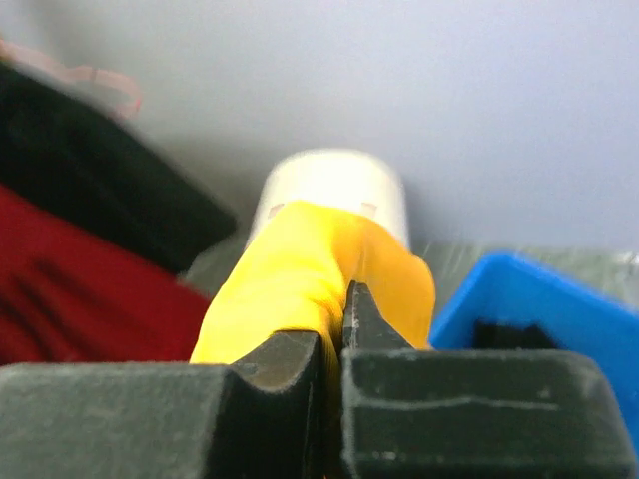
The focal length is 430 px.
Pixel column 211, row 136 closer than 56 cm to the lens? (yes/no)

no

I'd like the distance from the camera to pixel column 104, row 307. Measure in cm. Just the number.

46.0

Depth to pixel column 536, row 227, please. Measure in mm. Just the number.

727

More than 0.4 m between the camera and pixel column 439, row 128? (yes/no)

yes

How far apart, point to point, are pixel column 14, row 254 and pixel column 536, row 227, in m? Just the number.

0.725

